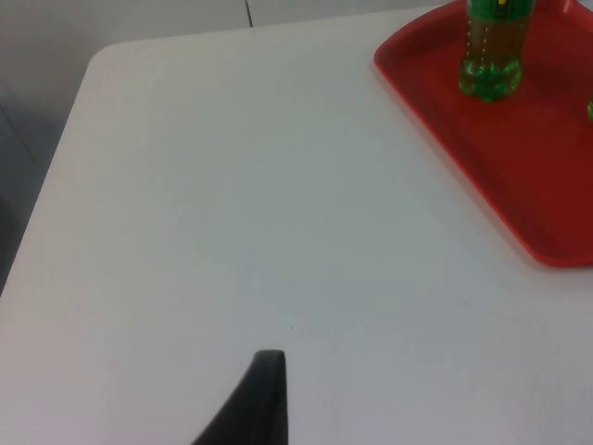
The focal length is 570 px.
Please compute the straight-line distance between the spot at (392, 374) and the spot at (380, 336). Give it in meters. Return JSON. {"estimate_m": 0.031}
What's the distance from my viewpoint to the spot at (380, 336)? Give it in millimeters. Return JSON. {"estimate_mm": 436}
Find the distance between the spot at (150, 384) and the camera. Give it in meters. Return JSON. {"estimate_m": 0.434}
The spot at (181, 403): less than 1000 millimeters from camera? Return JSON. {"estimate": true}
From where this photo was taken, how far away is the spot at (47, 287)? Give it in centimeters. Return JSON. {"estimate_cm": 50.6}
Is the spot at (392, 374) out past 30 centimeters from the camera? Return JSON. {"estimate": true}
